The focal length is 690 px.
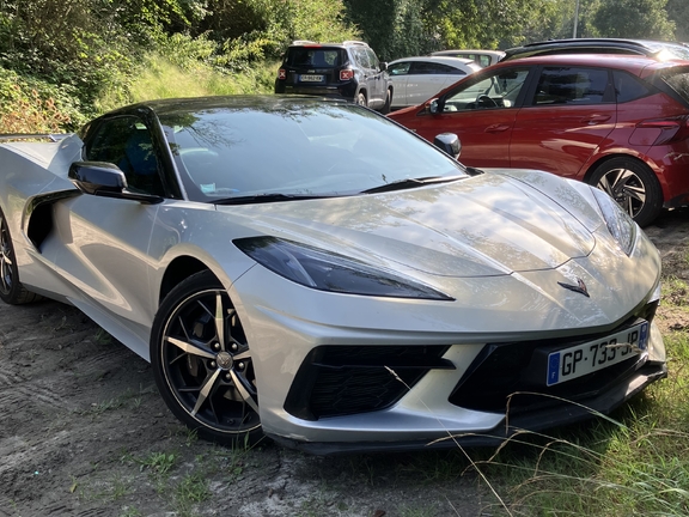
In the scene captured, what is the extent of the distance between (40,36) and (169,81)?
3470 millimetres

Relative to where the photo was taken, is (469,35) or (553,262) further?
(469,35)

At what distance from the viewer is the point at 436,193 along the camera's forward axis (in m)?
3.13

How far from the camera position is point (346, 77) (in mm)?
14564

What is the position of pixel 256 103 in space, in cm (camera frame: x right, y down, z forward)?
(-49, -86, 382)

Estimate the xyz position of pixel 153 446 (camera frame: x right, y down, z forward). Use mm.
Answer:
(-750, 740, 2713)

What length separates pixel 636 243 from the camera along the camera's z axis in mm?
2957

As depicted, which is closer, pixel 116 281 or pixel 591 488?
pixel 591 488

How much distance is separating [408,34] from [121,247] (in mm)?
29204

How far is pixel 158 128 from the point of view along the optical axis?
337 centimetres

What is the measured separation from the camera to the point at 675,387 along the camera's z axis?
279cm

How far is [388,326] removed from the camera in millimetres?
2154

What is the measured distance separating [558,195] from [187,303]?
184cm

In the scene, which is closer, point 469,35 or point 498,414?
point 498,414

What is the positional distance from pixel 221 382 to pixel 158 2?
15.7 meters

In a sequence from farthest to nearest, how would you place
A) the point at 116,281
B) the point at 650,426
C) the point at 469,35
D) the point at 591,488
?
the point at 469,35
the point at 116,281
the point at 650,426
the point at 591,488

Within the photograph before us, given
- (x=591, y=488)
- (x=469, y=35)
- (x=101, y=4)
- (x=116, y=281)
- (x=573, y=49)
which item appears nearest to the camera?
(x=591, y=488)

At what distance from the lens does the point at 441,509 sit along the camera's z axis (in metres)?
2.23

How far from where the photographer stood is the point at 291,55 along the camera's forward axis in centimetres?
1501

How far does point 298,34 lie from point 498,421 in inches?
782

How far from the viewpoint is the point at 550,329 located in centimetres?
223

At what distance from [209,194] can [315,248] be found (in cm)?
72

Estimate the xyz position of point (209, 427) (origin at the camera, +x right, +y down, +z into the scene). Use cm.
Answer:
(-52, 65, 265)
